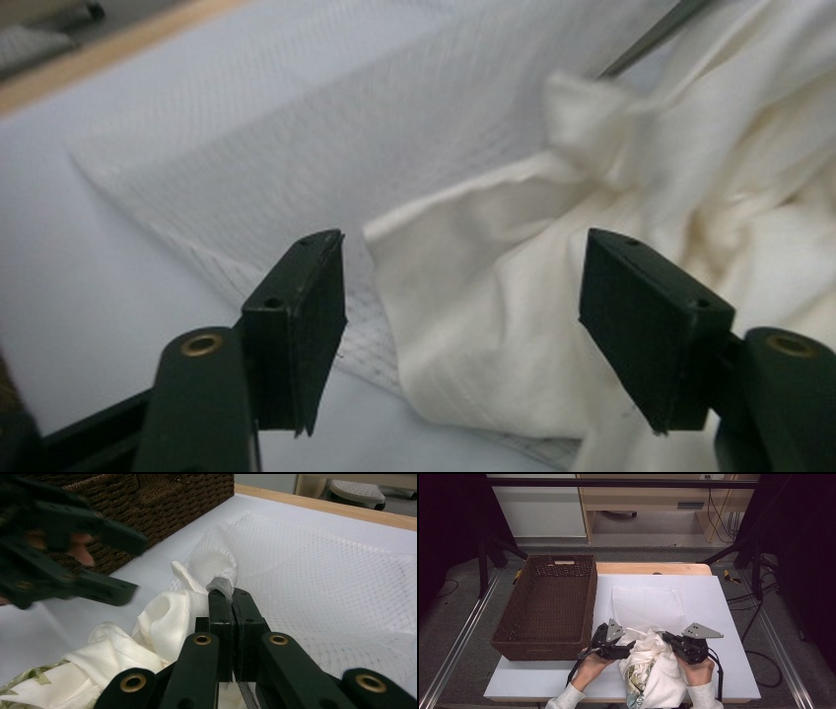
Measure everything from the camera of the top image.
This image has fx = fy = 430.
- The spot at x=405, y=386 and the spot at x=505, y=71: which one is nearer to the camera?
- the spot at x=405, y=386
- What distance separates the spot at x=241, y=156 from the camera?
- ~24.3 centimetres
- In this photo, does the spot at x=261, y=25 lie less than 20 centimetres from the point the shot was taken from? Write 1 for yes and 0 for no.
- 0
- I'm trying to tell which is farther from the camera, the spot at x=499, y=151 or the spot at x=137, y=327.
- the spot at x=499, y=151
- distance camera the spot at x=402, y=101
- ~26.0 centimetres
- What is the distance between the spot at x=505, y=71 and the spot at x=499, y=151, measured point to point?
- ~7.1 centimetres
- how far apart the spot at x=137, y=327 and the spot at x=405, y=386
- ~12.4 centimetres
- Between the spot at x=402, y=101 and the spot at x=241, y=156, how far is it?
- ~10.0 centimetres
